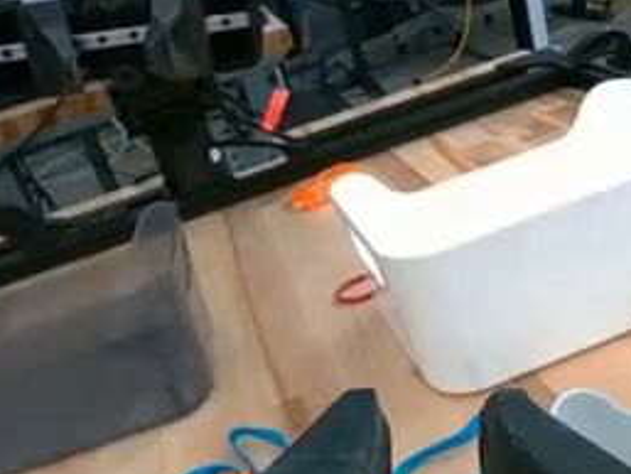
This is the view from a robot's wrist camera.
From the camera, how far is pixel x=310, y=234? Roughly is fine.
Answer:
approximately 0.62 meters
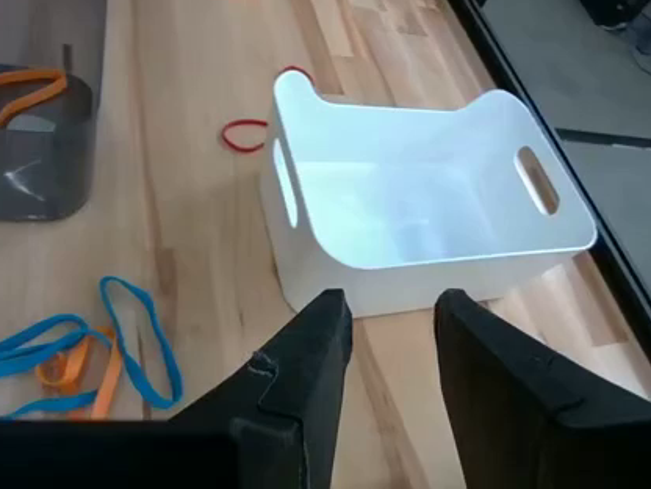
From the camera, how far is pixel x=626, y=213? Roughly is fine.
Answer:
approximately 1.98 meters
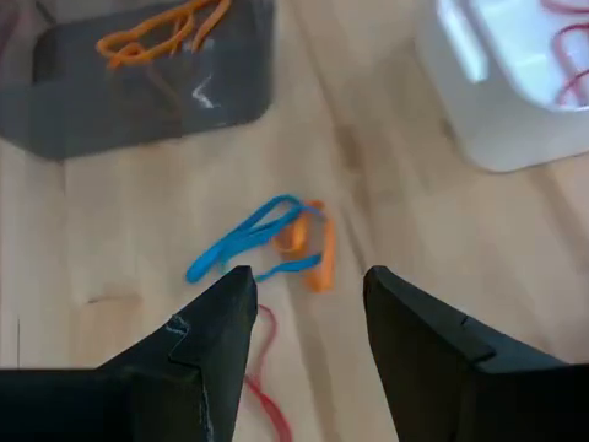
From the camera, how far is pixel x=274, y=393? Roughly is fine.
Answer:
approximately 0.22 meters
